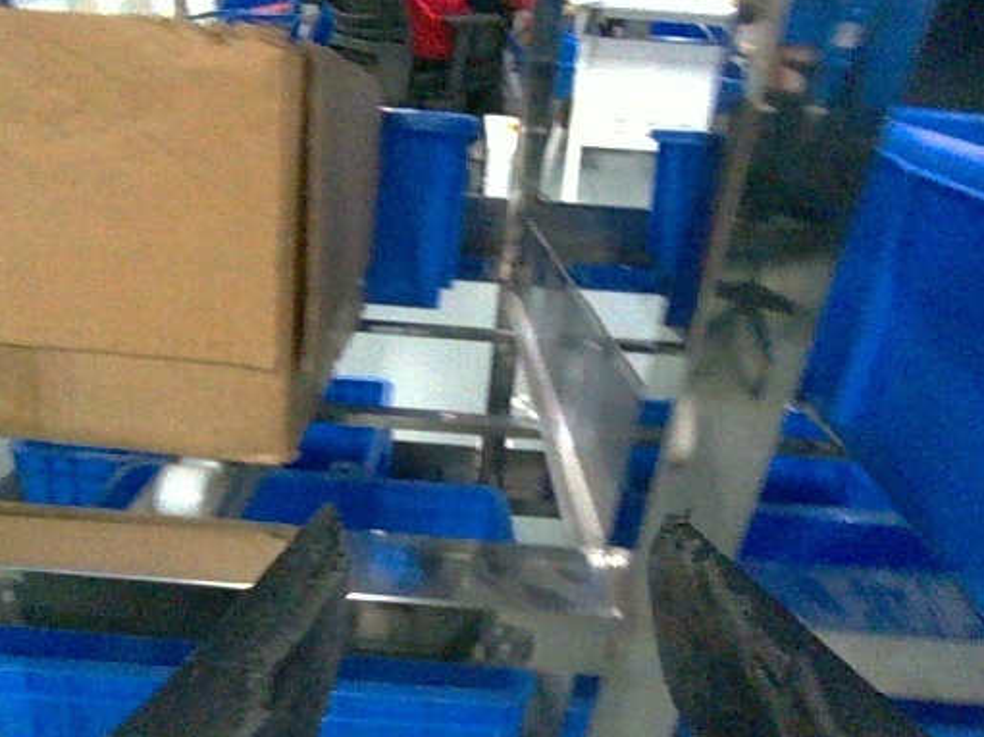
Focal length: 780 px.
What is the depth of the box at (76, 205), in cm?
34.5
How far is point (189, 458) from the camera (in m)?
0.372
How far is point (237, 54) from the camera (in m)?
0.300
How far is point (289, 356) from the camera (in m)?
0.351
